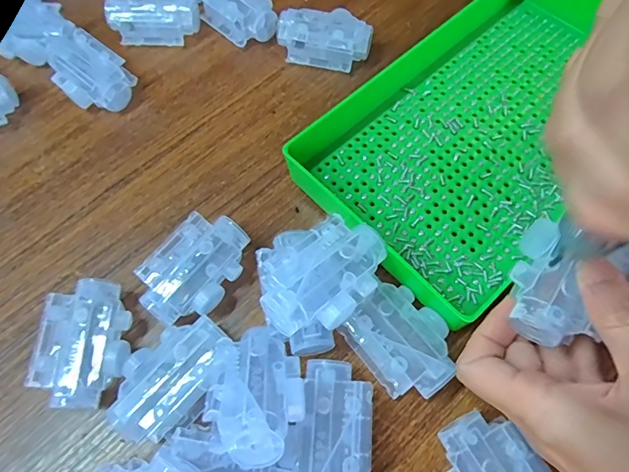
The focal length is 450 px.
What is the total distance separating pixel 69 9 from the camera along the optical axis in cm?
39.2

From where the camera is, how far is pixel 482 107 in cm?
30.7

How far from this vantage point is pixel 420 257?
0.267 metres

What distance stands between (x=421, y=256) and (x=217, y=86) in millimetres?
205

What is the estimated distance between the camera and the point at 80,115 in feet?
1.115

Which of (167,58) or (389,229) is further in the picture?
(167,58)

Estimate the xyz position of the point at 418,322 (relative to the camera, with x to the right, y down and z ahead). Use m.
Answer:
(0.056, 0.047, 0.240)

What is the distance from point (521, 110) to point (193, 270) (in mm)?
240

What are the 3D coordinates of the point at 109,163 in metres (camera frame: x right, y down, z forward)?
(-0.147, -0.052, 0.320)

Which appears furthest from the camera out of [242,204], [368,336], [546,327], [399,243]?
[242,204]

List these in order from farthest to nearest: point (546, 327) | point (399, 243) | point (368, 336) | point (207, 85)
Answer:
1. point (207, 85)
2. point (399, 243)
3. point (368, 336)
4. point (546, 327)

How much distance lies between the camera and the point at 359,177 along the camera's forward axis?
0.961 ft

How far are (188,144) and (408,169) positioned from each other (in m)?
0.158

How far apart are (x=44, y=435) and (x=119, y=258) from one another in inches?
4.23

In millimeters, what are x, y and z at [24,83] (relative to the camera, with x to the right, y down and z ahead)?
(-229, -120, 352)

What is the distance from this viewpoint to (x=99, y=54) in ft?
1.065

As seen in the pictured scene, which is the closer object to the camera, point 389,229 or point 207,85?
point 389,229

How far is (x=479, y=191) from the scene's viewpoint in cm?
28.3

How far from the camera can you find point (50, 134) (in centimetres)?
33.3

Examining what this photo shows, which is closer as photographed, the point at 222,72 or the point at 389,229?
the point at 389,229

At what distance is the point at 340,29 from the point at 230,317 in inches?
8.53

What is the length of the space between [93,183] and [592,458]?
0.322 m

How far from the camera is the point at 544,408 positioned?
7.15 inches
